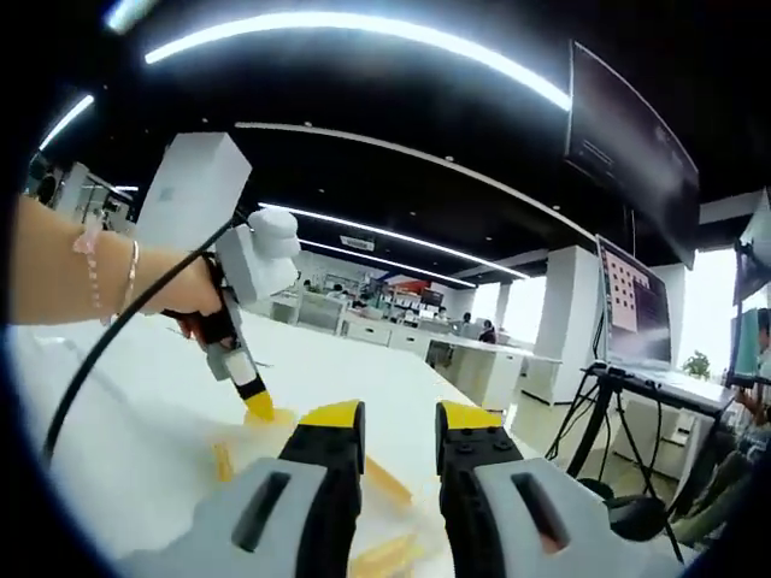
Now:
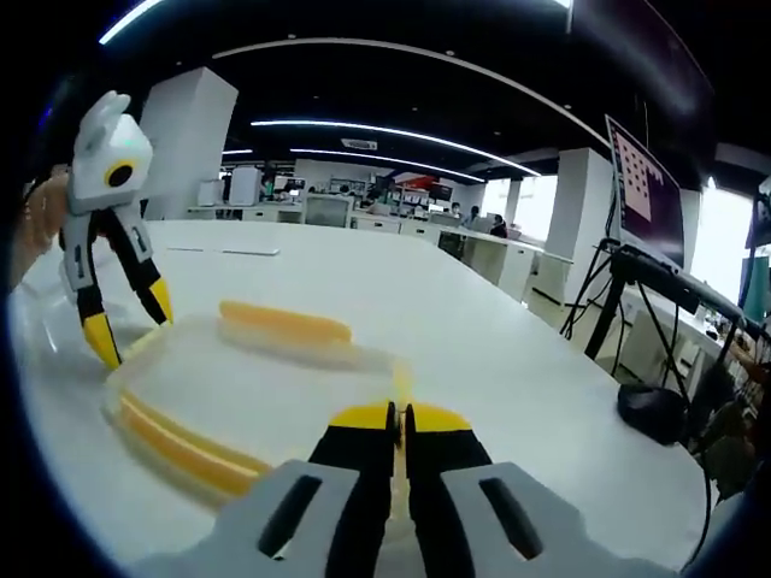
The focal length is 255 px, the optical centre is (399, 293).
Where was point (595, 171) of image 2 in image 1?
[583, 270]
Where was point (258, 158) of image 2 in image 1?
hidden
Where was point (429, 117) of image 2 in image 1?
[425, 222]
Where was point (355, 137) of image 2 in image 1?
[354, 236]
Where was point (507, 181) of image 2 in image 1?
[497, 285]
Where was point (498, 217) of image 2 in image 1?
[487, 322]
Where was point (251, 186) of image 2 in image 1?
hidden
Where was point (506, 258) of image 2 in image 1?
[495, 364]
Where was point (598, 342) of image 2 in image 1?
[584, 449]
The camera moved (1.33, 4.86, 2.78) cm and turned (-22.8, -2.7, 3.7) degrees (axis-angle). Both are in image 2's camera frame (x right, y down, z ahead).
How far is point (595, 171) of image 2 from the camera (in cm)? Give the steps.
Same point in image 1: (583, 270)
Lens distortion: too large to triangulate
Depth by eye ~ 271.1 cm
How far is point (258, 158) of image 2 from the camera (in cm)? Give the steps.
Same point in image 1: hidden, so can't triangulate
Depth by eye ~ 459.4 cm
